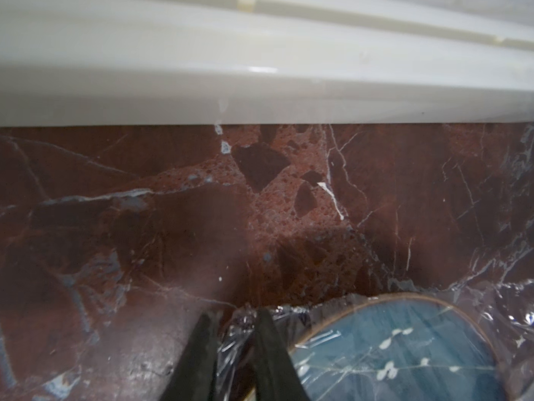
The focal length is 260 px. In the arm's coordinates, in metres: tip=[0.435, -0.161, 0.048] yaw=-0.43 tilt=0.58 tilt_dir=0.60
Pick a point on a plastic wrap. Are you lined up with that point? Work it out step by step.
Plastic wrap: at (517, 319)
Spot straight below the gripper: (213, 287)
Gap right in the picture: about 0.255 m
Gap up in the picture: about -0.056 m
Picture right, in the arm's axes = (cos(yaw), sin(yaw)) = (cos(-0.43), sin(-0.43)) = (0.909, -0.417)
Picture up, in the arm's axes = (-sin(yaw), cos(yaw)) = (0.417, 0.909)
Move = gap right * picture right + gap up * picture up = 0.255 * (0.909, -0.417) + (-0.056) * (0.417, 0.909) = (0.208, -0.157) m
Goal = tip + move = (0.435, -0.161) + (0.208, -0.157) = (0.643, -0.318) m
Distance to move = sqrt(0.208^2 + (-0.157)^2) = 0.261 m
Lined up (within 0.02 m)? 0.261 >= 0.02, so no
